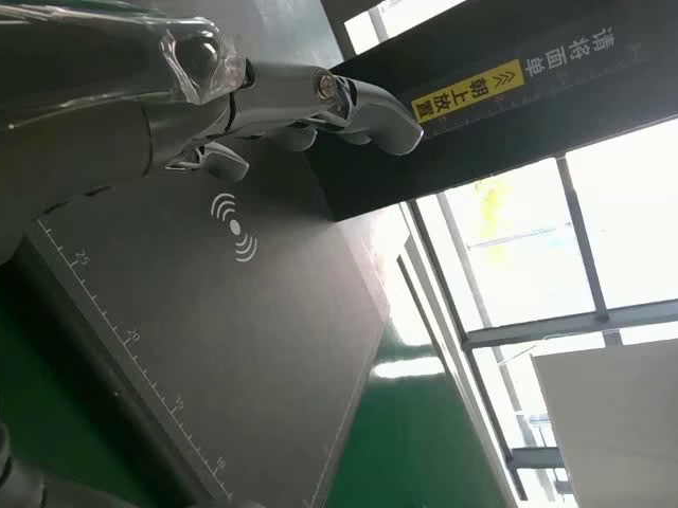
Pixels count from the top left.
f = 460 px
Which would the camera see as farther away: the spot at (x=638, y=25) or the spot at (x=132, y=422)?
Options: the spot at (x=638, y=25) | the spot at (x=132, y=422)
the spot at (x=638, y=25)

What's the distance from my viewpoint to the spot at (x=0, y=278)?
Options: 187 millimeters | 355 millimeters
187 millimeters

For this image, determine the depth of the spot at (x=45, y=279).
Options: 191 millimeters | 121 millimeters
191 millimeters

